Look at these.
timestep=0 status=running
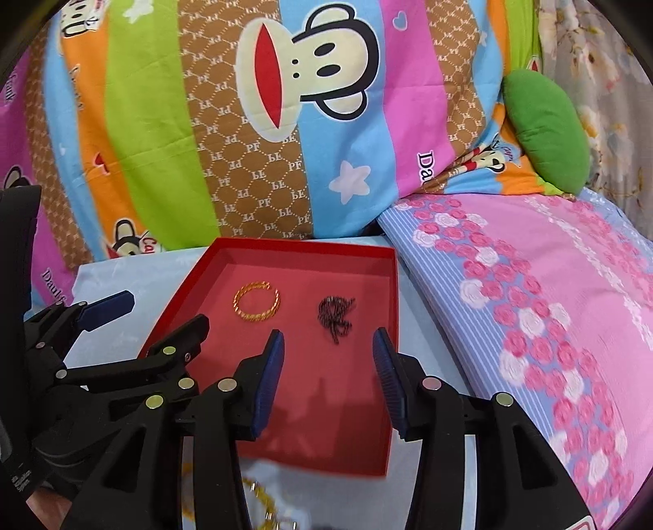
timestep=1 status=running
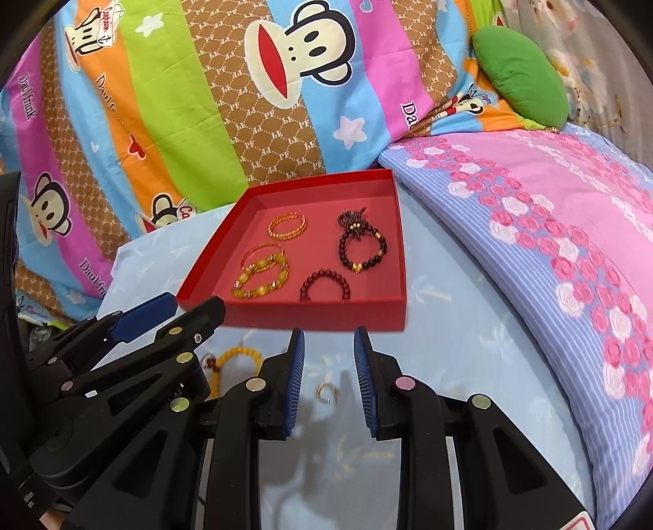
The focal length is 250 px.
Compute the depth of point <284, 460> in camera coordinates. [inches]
6

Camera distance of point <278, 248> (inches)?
14

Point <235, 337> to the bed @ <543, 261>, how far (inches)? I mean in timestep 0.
17

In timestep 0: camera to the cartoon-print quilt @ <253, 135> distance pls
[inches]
11

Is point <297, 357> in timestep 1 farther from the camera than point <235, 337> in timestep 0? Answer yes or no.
No.

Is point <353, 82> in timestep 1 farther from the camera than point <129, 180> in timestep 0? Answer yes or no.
Yes.

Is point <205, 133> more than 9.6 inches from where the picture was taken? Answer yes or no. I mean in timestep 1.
Yes.

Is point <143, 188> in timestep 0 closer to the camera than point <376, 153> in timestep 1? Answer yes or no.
Yes.

